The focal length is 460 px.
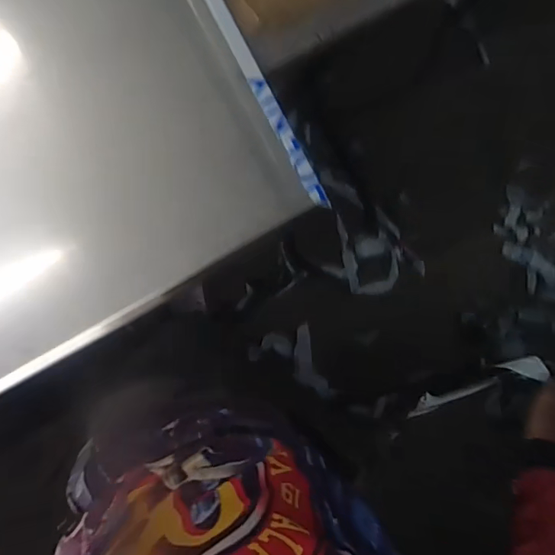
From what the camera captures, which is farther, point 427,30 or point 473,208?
point 473,208

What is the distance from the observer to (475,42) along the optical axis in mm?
1376

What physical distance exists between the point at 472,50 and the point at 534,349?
0.984 m

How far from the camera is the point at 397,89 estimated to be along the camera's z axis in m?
1.360

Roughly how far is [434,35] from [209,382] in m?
1.149

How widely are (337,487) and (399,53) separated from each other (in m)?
1.241

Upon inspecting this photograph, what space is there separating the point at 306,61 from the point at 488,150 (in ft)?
2.214

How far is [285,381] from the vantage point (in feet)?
4.707

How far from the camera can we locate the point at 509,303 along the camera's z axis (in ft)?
5.079

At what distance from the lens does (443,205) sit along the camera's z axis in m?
1.501

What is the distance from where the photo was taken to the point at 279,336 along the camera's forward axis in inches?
56.31

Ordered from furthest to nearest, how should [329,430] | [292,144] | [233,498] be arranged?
1. [329,430]
2. [292,144]
3. [233,498]

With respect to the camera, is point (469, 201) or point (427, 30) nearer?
point (427, 30)

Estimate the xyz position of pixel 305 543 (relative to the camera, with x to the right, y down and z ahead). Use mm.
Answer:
(18, 173, 307)

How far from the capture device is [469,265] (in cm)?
153.2

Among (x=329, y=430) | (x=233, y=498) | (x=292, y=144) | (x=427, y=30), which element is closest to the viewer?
(x=233, y=498)

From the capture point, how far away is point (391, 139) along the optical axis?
4.689ft

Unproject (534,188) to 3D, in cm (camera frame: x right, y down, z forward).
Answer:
(86.2, -30.3, 158.7)

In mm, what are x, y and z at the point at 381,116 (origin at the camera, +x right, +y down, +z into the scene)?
(314, -491, 1397)

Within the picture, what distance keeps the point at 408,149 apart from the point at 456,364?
70.8 cm

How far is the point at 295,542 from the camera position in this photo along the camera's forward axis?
305 mm

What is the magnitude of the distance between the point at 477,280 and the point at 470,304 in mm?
81
